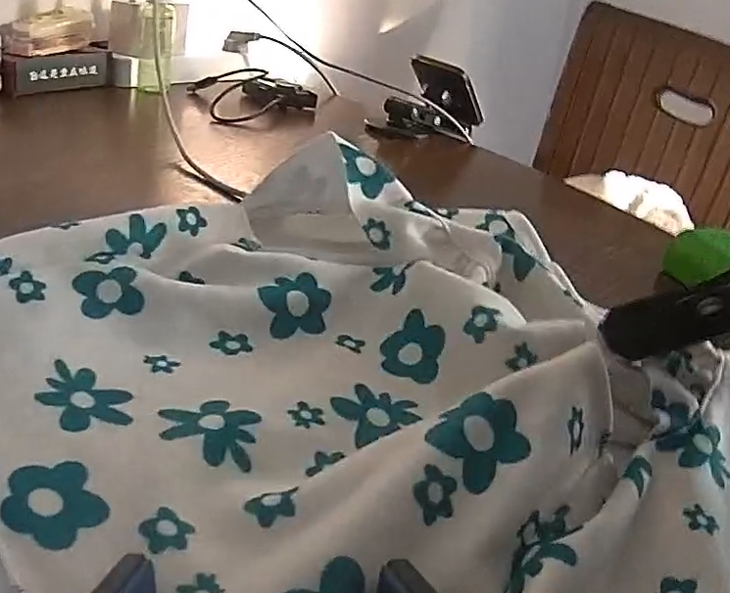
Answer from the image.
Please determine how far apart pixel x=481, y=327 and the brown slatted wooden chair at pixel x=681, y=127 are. About 80.1 centimetres.
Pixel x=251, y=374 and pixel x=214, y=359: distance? About 1.6 centimetres.
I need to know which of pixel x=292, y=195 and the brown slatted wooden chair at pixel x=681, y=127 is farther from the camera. The brown slatted wooden chair at pixel x=681, y=127.
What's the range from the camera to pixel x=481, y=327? About 25.3 centimetres.
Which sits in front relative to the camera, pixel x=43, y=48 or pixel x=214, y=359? Pixel x=214, y=359.
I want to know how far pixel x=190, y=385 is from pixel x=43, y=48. About 55.4 centimetres.
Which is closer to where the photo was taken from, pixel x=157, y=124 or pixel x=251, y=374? Pixel x=251, y=374.
